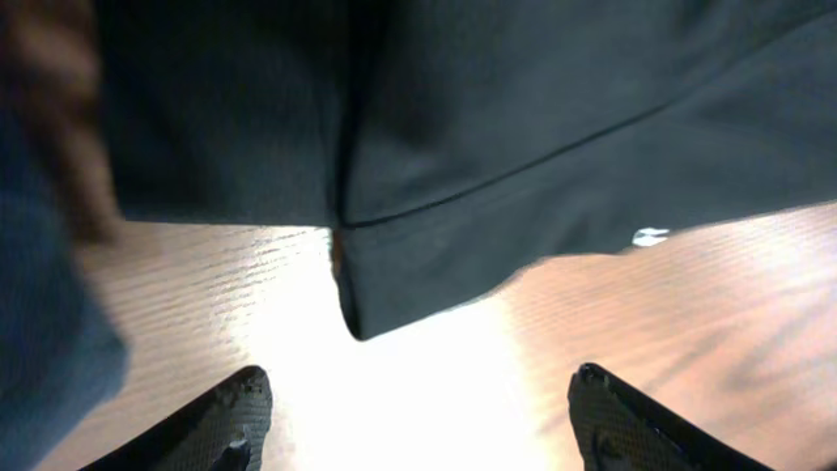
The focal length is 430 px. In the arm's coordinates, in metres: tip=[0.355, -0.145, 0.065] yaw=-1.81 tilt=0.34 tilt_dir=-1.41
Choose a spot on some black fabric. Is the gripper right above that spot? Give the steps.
Black fabric: at (489, 132)
Going straight down, the gripper lands at: (364, 276)
Offset right in the picture ≈ 0.043 m
Offset up in the picture ≈ 0.050 m
Picture right, in the arm's axes = (cos(yaw), sin(yaw)) = (cos(-1.81), sin(-1.81)) = (-0.237, -0.972)
Picture up, in the arm's axes = (-sin(yaw), cos(yaw)) = (0.972, -0.237)
Move = offset right × picture right + offset up × picture up = 0.043 × (-0.237, -0.972) + 0.050 × (0.972, -0.237) = (0.038, -0.054) m
Target = tip + move = (0.355, -0.145) + (0.038, -0.054) = (0.393, -0.199) m
Distance to move = √(0.038² + (-0.054)²) = 0.066 m
Lined up (within 0.02 m)? 0.066 ≥ 0.02, so no
